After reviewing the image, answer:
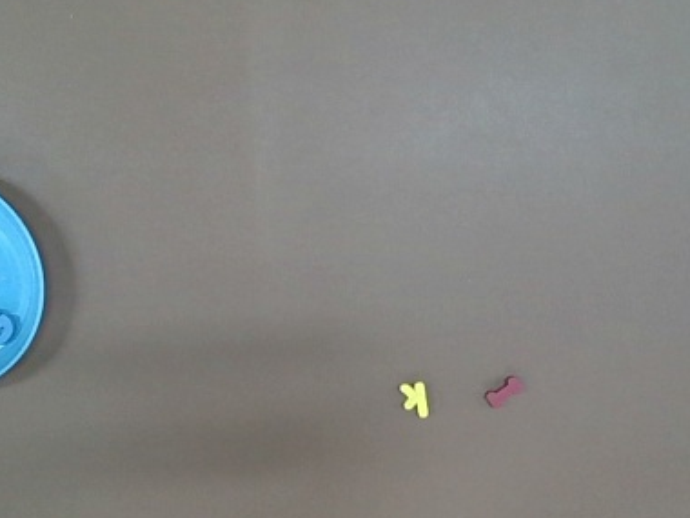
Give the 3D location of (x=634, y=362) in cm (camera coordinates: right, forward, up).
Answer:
(26.6, 62.8, -9.5)

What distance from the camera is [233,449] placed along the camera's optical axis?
65.0cm

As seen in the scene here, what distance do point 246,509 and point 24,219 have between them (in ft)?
1.095

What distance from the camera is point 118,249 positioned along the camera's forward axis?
642mm

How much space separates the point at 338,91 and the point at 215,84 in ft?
0.350

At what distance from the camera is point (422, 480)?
2.114 ft

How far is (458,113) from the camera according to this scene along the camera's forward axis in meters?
0.621

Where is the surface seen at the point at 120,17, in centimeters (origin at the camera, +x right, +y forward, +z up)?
(-19.0, 62.7, 20.4)

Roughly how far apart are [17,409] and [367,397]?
1.076 ft

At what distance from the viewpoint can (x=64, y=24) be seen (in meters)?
0.630

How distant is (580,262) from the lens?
62.4 centimetres

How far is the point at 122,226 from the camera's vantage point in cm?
64.0

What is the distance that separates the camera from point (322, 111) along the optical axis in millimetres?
626

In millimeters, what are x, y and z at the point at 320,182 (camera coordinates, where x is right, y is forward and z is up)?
(-21, 630, 66)

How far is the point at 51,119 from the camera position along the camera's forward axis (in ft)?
2.089

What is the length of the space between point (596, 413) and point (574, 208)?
0.625ft

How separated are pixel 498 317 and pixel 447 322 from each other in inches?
1.82

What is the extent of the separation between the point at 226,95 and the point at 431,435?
35.5cm
